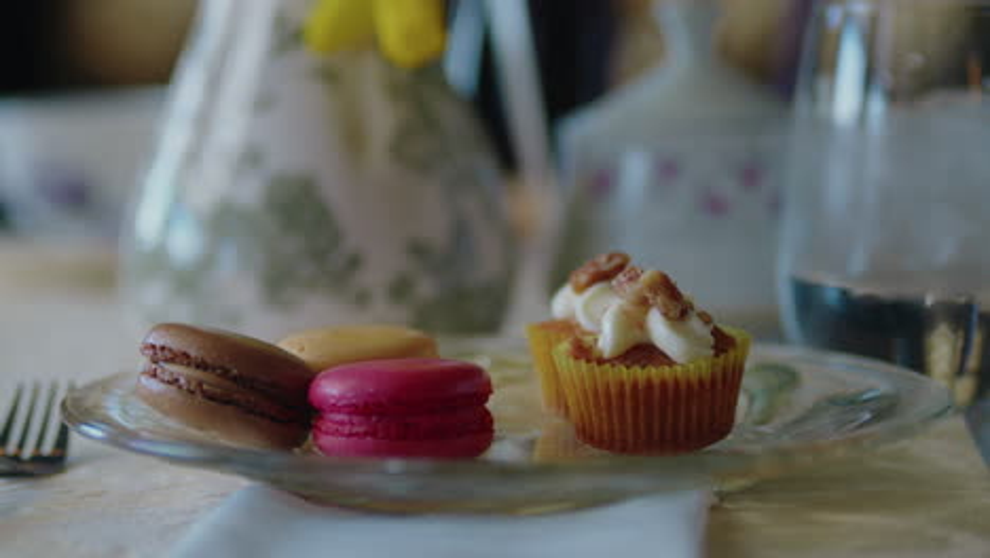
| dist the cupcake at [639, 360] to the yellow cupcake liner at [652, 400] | 14 mm |
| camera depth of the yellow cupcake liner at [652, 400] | 432 mm |
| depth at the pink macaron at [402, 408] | 407 mm |
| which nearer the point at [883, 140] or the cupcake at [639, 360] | the cupcake at [639, 360] |
